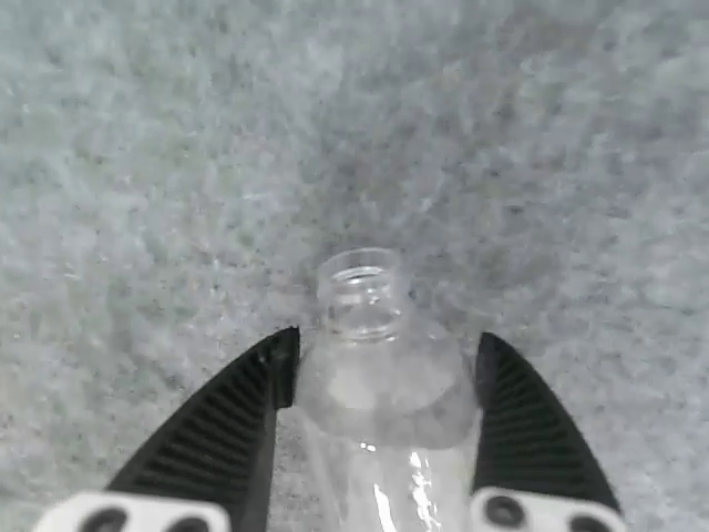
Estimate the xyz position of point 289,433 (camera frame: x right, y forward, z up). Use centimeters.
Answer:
(-2.2, 14.6, -4.9)

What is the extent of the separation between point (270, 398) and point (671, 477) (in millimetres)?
133

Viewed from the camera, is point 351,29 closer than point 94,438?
Yes

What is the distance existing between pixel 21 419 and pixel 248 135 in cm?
11.5

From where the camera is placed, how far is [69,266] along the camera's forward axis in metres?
0.136

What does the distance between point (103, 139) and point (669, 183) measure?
0.143 meters

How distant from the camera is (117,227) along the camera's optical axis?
0.133 metres

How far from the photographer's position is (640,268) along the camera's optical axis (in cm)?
13.5

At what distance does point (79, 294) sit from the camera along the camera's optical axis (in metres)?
0.139

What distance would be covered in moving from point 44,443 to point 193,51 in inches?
5.04

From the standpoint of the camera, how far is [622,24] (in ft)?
0.378

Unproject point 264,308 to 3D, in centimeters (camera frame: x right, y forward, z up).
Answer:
(-2.8, 14.0, -1.2)

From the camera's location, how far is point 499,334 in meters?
0.142

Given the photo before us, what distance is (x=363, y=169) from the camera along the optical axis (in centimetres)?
12.7

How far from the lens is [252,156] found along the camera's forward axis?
0.413 ft

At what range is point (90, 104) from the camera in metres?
0.122

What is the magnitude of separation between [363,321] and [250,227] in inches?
1.53

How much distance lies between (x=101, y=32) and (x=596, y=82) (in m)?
0.117

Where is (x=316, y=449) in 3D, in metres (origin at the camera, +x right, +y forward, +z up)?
(-0.014, 0.145, -0.053)
